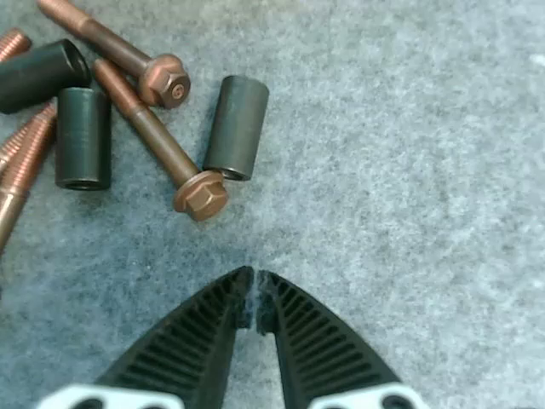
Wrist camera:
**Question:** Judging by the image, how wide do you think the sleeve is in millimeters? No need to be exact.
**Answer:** 17 mm

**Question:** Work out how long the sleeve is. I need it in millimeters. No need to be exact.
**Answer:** 36 mm

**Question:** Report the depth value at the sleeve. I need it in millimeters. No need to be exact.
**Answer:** 132 mm

